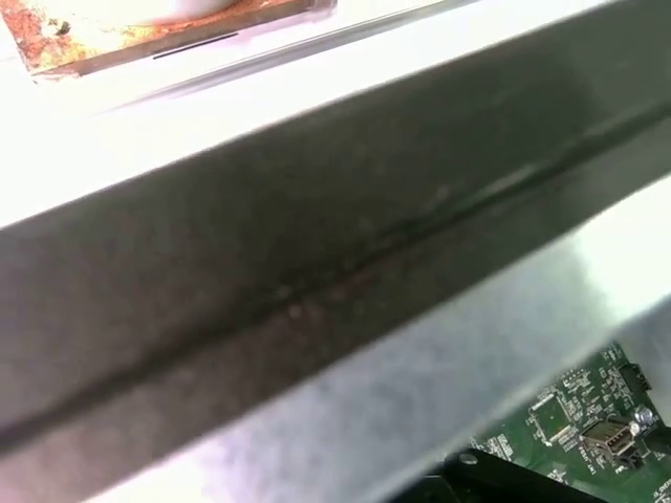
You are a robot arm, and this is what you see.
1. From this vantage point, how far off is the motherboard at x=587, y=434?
0.180 m
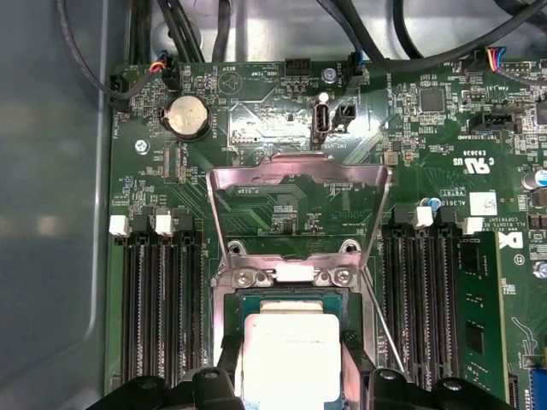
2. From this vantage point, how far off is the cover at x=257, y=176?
0.167 m
